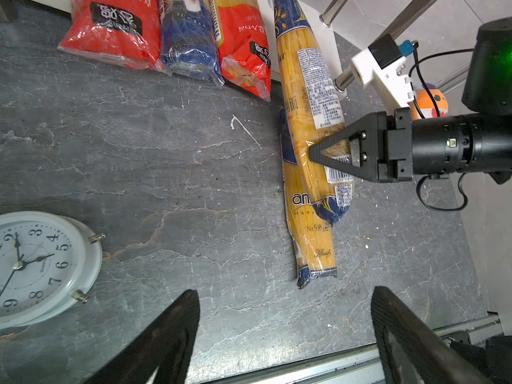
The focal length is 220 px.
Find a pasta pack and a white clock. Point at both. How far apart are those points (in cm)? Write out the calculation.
Pasta pack: at (312, 101), depth ≈ 25.7 cm
White clock: at (37, 250), depth ≈ 17.8 cm
Gap across the image ≈ 27.3 cm
Depth gap = 25.7 - 17.8 = 7.9 cm
Distance = √(gap across the image² + depth gap²) = √(27.3² + 7.9²) = 28.4 cm
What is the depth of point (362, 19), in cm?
62.1
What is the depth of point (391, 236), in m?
0.483
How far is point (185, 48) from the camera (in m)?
0.237
